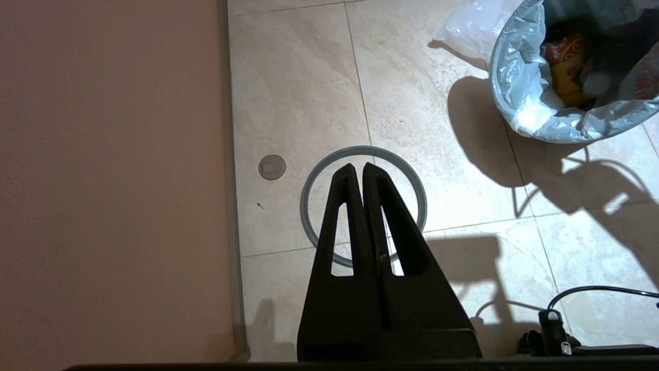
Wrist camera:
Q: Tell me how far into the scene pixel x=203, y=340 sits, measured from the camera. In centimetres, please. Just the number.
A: 46.3
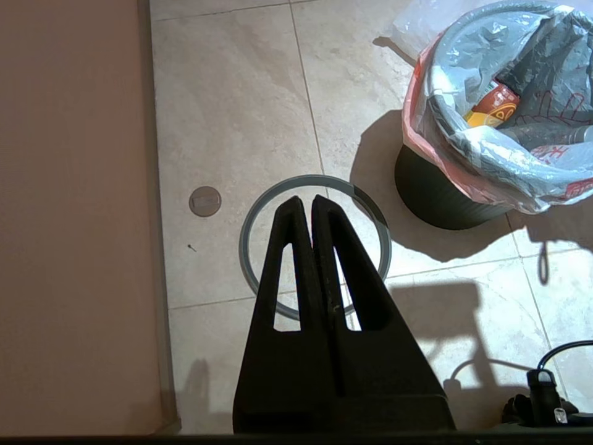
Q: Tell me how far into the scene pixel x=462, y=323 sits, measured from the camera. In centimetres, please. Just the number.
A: 66.8
